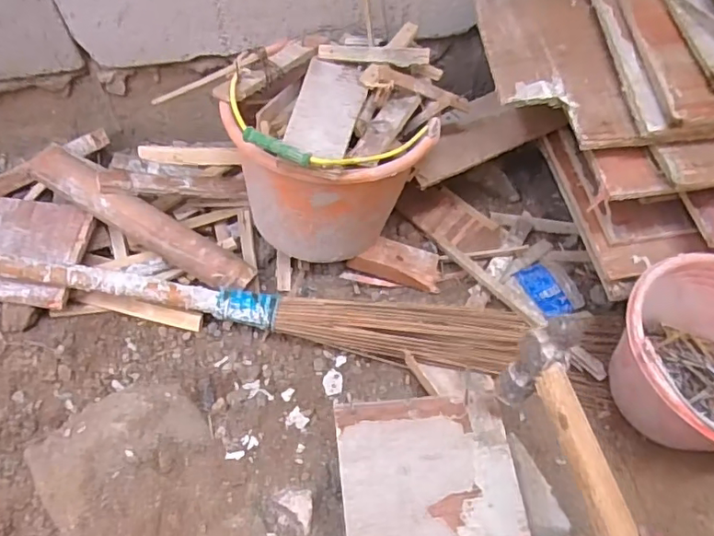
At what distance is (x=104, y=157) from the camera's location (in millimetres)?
956

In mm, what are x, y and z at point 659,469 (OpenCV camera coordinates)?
(406, 270, 752)

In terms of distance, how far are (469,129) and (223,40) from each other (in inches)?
16.12

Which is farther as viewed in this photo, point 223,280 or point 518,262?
point 518,262

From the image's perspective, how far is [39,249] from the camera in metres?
0.842

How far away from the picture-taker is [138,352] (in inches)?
32.31

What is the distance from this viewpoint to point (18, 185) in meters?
0.933

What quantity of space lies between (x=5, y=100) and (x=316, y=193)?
0.591m

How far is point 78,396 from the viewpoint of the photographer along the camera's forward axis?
0.787 metres

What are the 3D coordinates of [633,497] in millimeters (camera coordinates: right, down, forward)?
(357, 296, 723)

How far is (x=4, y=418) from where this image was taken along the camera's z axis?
76.7 centimetres

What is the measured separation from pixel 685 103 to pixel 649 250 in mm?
208

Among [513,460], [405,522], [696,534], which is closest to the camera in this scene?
[405,522]

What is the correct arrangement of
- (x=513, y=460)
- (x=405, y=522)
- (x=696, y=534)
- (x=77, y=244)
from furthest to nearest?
(x=77, y=244), (x=696, y=534), (x=513, y=460), (x=405, y=522)

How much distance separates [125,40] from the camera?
2.780 ft

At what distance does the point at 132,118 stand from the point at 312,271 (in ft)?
1.333

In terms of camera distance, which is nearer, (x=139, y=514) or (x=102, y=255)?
(x=139, y=514)

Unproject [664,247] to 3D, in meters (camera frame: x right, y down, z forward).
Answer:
(0.421, -0.028, 0.766)

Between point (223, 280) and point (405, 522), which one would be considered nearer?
point (405, 522)

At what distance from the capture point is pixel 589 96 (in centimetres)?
71.3

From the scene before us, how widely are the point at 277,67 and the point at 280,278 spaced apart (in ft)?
1.058

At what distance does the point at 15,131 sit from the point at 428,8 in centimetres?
71.9

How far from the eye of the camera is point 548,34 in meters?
0.777
